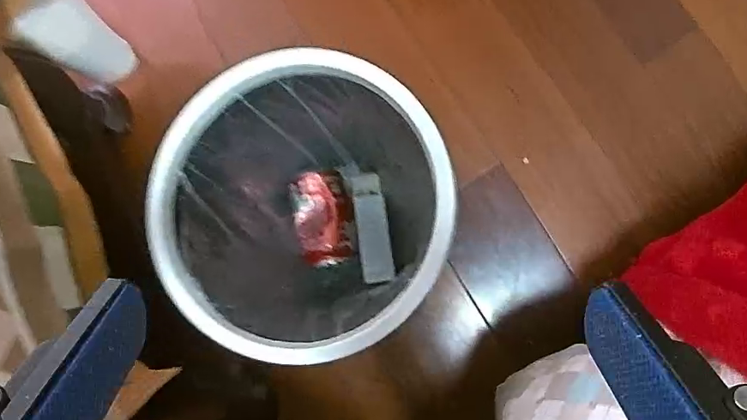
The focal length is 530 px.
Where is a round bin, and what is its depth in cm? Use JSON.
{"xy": [284, 113], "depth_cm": 50.7}
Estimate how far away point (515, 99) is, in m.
0.68
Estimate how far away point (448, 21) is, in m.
0.72
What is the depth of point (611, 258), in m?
0.60
